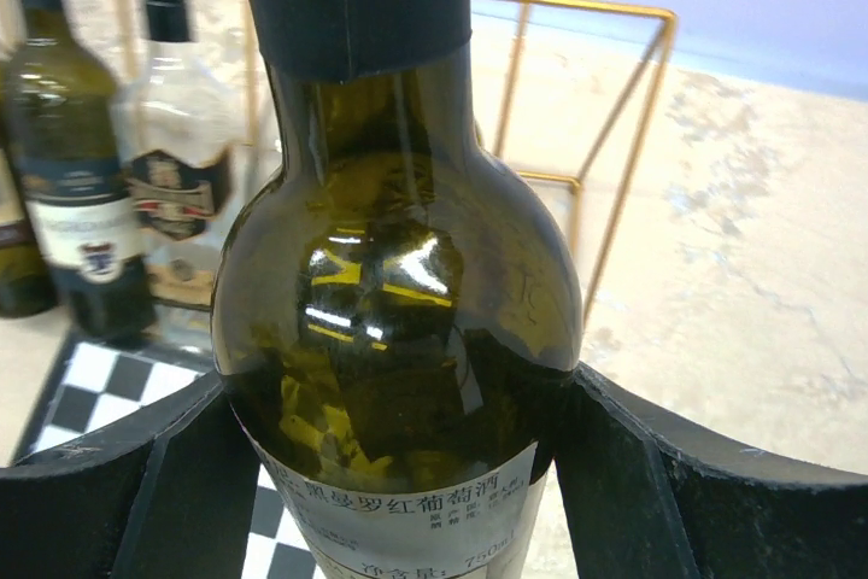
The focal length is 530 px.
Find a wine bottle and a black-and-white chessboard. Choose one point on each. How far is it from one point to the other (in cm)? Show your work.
Wine bottle: pixel (175, 117), depth ~ 32.5 cm
Black-and-white chessboard: pixel (107, 380), depth ~ 43.5 cm
Difference in the image plane ~ 21.1 cm
Depth difference = 43.5 - 32.5 = 11.0 cm
Straight-line distance = sqrt(difference in the image plane**2 + depth difference**2) = sqrt(21.1**2 + 11.0**2) = 23.8 cm
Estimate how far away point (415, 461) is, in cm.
8.8
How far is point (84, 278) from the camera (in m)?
0.39
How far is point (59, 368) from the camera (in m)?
0.44
